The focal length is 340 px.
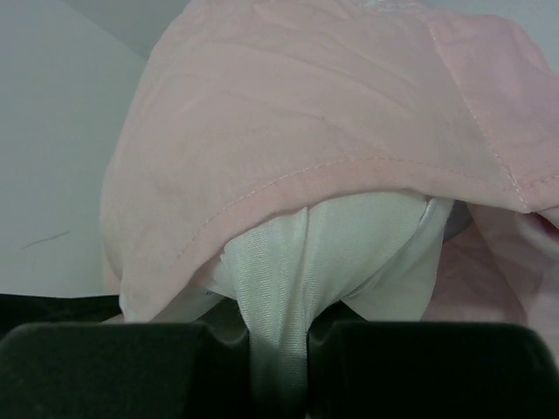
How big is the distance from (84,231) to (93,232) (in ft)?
0.054

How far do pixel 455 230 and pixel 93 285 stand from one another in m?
0.619

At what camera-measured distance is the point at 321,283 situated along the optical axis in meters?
0.083

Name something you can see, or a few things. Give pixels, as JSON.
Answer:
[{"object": "pillowcase", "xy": [288, 113]}, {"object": "pillow", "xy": [349, 236]}]

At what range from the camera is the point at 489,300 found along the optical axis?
9.59 inches

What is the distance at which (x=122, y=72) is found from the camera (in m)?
0.707

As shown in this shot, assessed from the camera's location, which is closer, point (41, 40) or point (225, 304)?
point (225, 304)

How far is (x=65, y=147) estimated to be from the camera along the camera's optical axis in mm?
617

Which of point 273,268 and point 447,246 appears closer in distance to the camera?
point 273,268

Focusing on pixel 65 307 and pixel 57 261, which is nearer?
pixel 65 307

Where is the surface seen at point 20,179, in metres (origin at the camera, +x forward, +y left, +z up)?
(0.563, 0.437, 0.054)

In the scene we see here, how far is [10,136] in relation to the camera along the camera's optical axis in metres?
0.558

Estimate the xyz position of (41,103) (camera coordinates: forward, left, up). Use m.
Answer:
(0.595, 0.425, 0.190)

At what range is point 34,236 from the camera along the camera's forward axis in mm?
570

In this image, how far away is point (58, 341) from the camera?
0.110 feet

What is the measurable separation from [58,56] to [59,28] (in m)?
0.054

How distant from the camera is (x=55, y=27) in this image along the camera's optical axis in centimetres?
62.1

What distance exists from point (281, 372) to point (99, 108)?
2.408 feet
